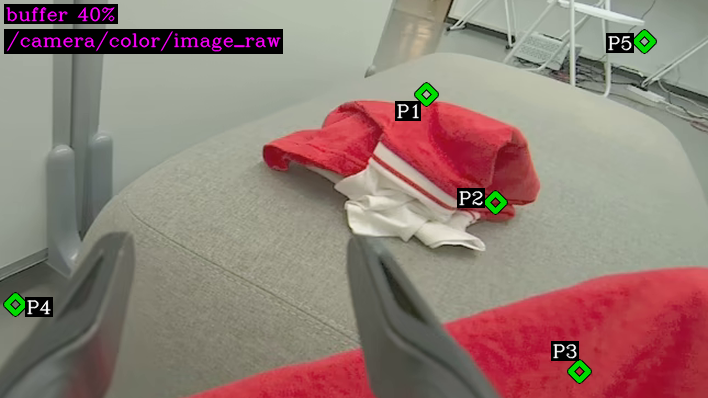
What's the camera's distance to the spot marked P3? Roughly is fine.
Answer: 15 centimetres
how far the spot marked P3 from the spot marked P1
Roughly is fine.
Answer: 68 centimetres
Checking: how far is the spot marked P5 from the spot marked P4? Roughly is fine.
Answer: 403 centimetres
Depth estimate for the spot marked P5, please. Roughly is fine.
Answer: 382 centimetres
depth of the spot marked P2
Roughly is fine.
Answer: 47 centimetres
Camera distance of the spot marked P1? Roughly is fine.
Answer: 80 centimetres
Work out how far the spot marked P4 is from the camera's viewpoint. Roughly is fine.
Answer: 67 centimetres
